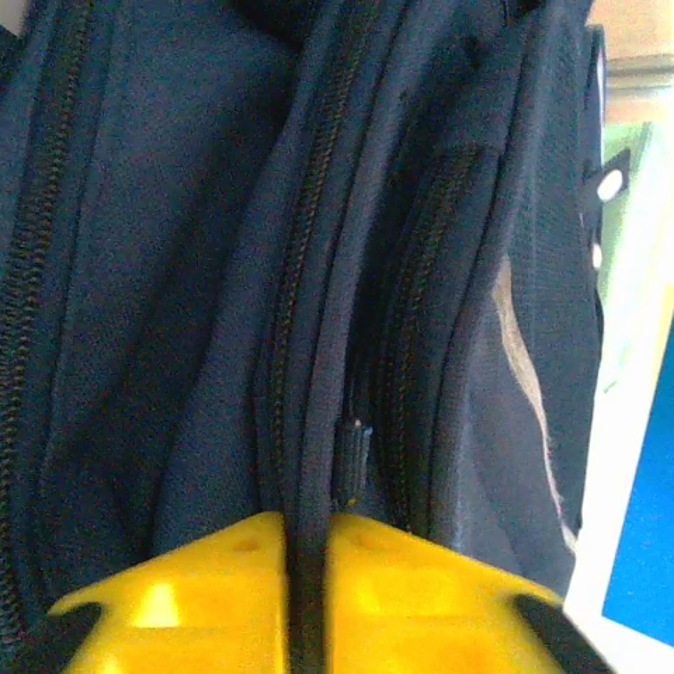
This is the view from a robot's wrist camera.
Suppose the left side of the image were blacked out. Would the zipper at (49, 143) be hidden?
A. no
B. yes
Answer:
B
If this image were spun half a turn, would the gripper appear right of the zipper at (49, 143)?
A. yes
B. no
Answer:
B
